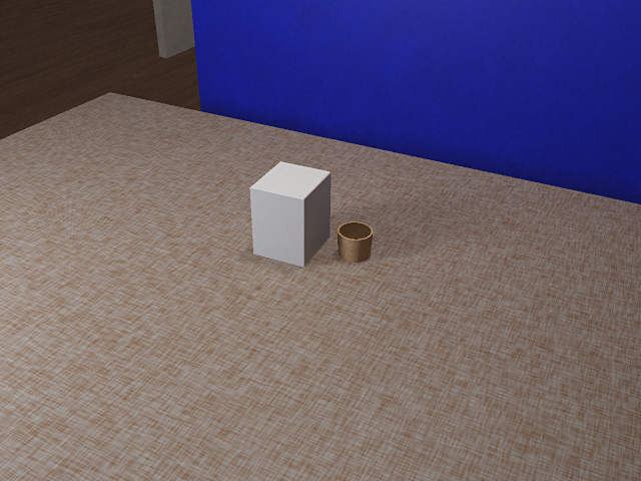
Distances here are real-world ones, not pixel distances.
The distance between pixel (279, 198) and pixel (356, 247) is 8.9 cm.
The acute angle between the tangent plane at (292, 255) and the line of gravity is 0 degrees.
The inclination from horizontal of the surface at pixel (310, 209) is 90 degrees.
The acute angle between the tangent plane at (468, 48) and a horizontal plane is 90 degrees.
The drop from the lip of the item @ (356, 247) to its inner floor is 2.1 cm.
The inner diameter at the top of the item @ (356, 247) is 3.2 cm.
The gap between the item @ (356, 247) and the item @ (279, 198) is 1.8 cm.
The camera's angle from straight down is 58 degrees.
